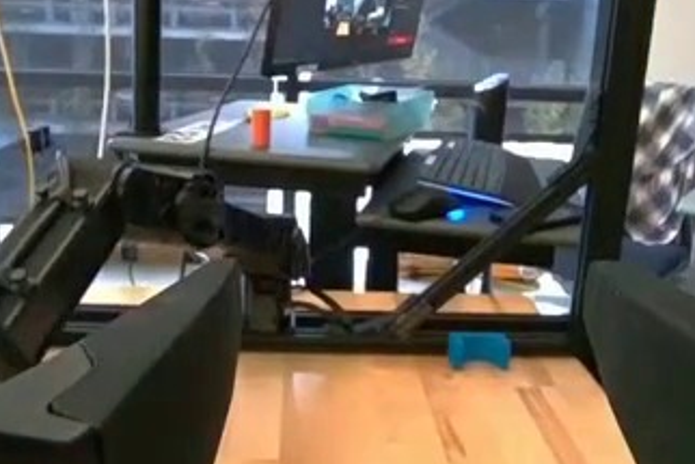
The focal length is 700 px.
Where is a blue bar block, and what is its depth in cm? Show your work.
Location: (484, 348)
Endpoints: (450, 350), (510, 350)
Span in pixels = 510 - 450 = 60 px
Physical span ≈ 6.5 cm
Distance from the camera = focal length × physical span / span in pixels = 700 × 6.5 / 60 = 75.8 cm
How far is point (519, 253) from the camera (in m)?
1.023
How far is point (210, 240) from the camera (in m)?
0.484
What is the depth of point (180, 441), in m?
0.079
